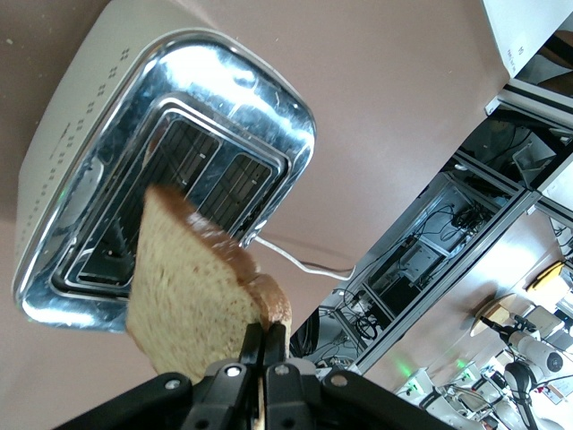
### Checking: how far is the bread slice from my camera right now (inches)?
7.0 inches

